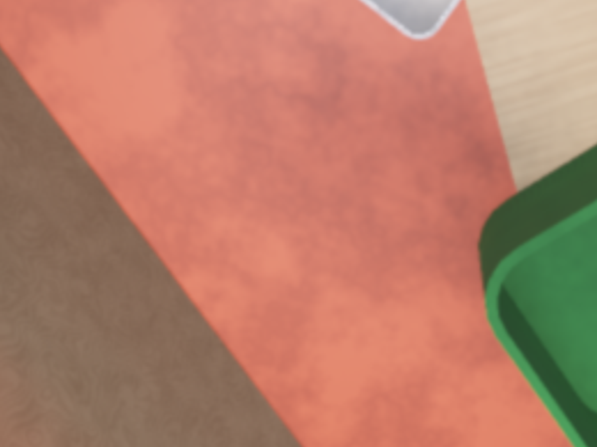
Estimate how far the spot at (389, 216) lies from the spot at (129, 147) in the physical scene. 127 millimeters
Estimate how far the spot at (370, 40) lies from the spot at (285, 344) in the physical scene. 161 millimeters
Estimate how far the spot at (402, 372) lies from the spot at (214, 92) in the physical scene. 170 millimeters
For this image, determine the depth of the spot at (504, 356). 425 millimeters
Let me know whether the spot at (214, 92) is farther from the camera than 700 millimeters. Reply YES or NO. NO
distance from camera to the spot at (129, 147)? 418 millimeters
Tell me whether the spot at (370, 40) is closer to the camera than the spot at (285, 344). Reply YES or NO. YES
